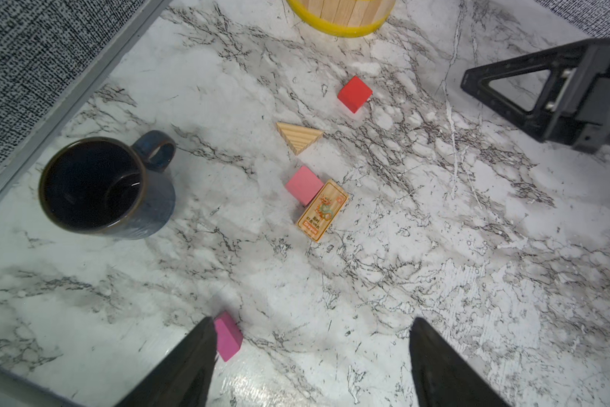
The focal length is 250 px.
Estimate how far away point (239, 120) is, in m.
0.28
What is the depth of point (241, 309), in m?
0.24
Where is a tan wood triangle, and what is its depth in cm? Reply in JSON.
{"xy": [299, 136], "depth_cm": 27.7}
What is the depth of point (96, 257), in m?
0.23
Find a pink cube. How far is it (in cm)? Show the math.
Location: (305, 185)
Edges: (293, 175), (315, 195)
Size in pixels = √((315 - 293)² + (195 - 175)²) = 30 px
True size ≈ 3.0 cm
Distance = focal length · true size / size in pixels = 250 · 3.0 / 30 = 25.0 cm
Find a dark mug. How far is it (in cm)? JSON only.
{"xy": [105, 189], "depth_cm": 22.0}
